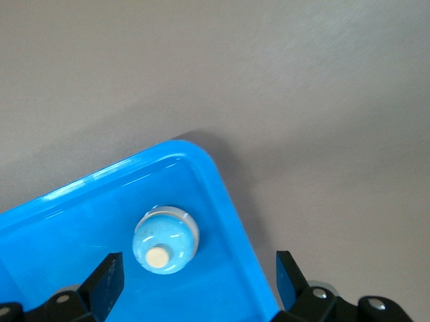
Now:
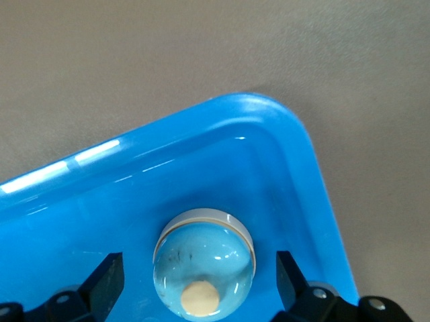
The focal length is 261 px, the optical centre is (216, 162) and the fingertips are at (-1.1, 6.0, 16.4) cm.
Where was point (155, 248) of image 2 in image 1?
[134, 231]
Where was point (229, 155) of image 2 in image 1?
[178, 172]
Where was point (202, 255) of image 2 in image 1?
[159, 233]
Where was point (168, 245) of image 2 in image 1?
[140, 228]
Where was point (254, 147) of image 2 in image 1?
[190, 168]
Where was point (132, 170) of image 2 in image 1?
[119, 184]
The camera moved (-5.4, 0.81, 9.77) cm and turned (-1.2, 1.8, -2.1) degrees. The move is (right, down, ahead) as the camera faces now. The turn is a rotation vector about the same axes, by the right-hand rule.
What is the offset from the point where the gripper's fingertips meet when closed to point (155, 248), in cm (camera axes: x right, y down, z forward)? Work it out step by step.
Same point in image 1: (134, 231)
Lens distortion: small
Corrected for the turn = (134, 231) rotated by (1.2, -1.8, 2.1) degrees = (123, 223)
Shift in x = 123 − 155 = -32 px
Pixels from centre = 123 − 216 = -93 px
Depth = (focal length × move right − pixels from centre × move ahead) ÷ shift = (261 × (-5.4) − (-93) × 9.77) ÷ (-32) = (-1409.4 − (-908.61)) ÷ (-32) = -500.79 ÷ (-32) = 15.6 cm
Right of the camera = (x − centre x) × depth ÷ focal length = (155 − 216) × 15.6 ÷ 261 = -3.6 cm
Down from the camera = (y − centre y) × depth ÷ focal length = (248 − 162) × 15.6 ÷ 261 = 5.1 cm
Offset = (right, down, depth) − fingertips = (-3.6, 5.1, 15.6) − (-1.1, 6.0, 16.4) = (-2.5, -0.9, -0.8) cm
Would the fingertips close on that exact spot? maybe
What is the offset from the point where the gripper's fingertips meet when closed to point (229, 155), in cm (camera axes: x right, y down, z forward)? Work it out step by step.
Same point in image 1: (178, 172)
Lens distortion: small
Corrected for the turn = (178, 172) rotated by (1.2, -1.8, 2.1) degrees = (169, 165)
Shift in x = 169 − 229 = -60 px
Pixels from centre = 169 − 216 = -47 px
Depth = (focal length × move right − pixels from centre × move ahead) ÷ shift = (261 × (-5.4) − (-47) × 9.77) ÷ (-60) = (-1409.4 − (-459.19)) ÷ (-60) = -950.21 ÷ (-60) = 15.8 cm
Right of the camera = (x − centre x) × depth ÷ focal length = (229 − 216) × 15.8 ÷ 261 = 0.8 cm
Down from the camera = (y − centre y) × depth ÷ focal length = (155 − 162) × 15.8 ÷ 261 = -0.4 cm
Offset = (right, down, depth) − fingertips = (0.8, -0.4, 15.8) − (-1.1, 6.0, 16.4) = (1.9, -6.4, -0.6) cm
Would the fingertips close on that exact spot? no
